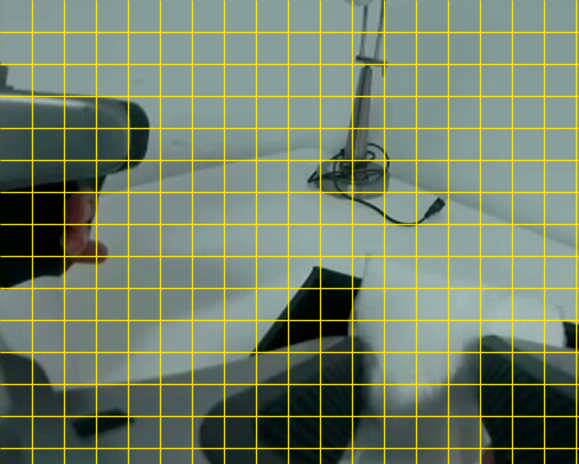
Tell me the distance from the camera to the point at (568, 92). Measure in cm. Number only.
26.0
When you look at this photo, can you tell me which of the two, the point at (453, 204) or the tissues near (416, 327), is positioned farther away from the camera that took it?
point at (453, 204)
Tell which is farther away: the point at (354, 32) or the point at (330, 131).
point at (330, 131)
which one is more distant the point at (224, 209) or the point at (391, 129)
point at (391, 129)
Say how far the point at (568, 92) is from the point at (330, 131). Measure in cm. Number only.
60.8
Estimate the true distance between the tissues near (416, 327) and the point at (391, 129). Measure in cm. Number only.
58.6
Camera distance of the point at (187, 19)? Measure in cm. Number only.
51.8
